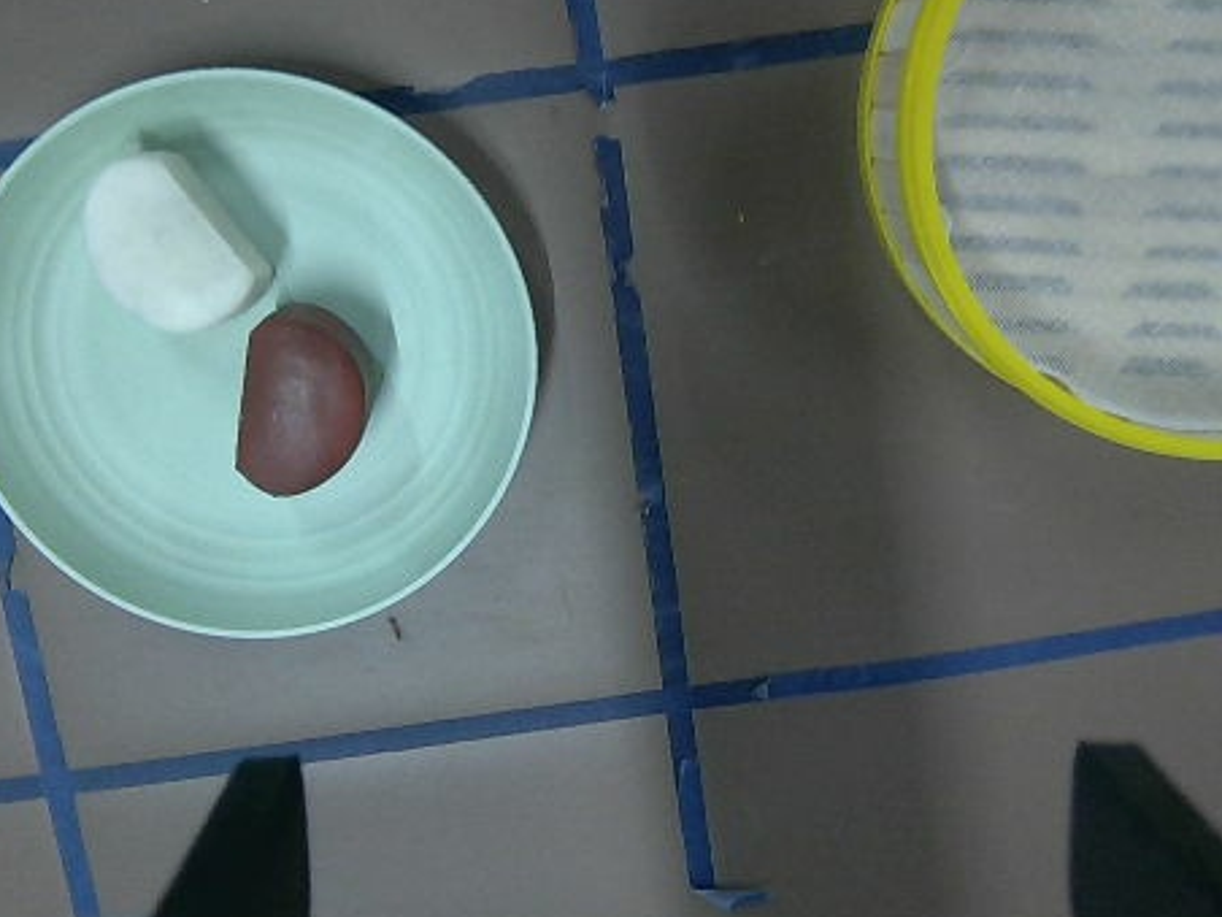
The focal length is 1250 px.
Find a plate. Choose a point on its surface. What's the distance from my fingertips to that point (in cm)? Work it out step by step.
Where the fingertips would meet: pixel (680, 784), depth ≈ 16.0 cm
Plate: pixel (98, 417), depth ≈ 45.2 cm
Forward = object depth - fingertip depth = 45.2 - 16.0 = 29.2 cm
Right of the fingertips ≈ -18.7 cm
Down from the fingertips ≈ -2.8 cm
Total distance = √(forward² + right² + down²) = √(29.2² + (-18.7)² + (-2.8)²) = 34.8 cm
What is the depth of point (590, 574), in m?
0.475
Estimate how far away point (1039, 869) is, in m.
0.501
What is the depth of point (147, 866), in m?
0.493
